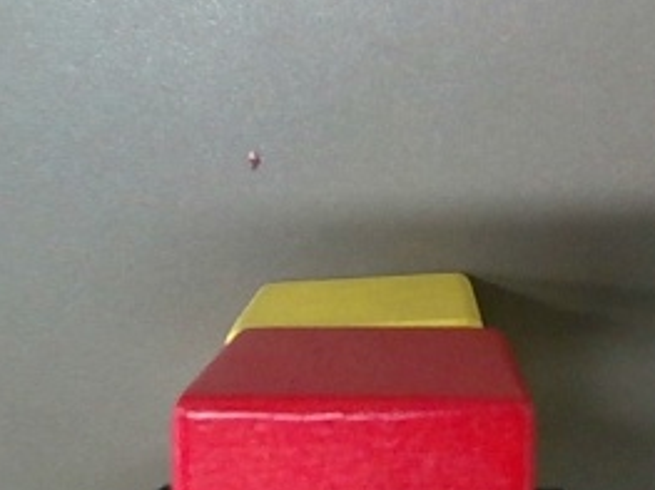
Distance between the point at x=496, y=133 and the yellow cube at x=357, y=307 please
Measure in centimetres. Approx. 5.4 centimeters
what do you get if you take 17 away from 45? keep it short you get 28
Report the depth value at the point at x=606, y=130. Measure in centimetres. Approx. 21.7 centimeters
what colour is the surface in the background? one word grey
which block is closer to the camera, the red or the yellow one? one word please red
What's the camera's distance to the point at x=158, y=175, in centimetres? Approx. 22.7 centimeters
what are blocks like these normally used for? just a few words stacking and building
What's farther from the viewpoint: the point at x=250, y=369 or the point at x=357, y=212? The point at x=357, y=212
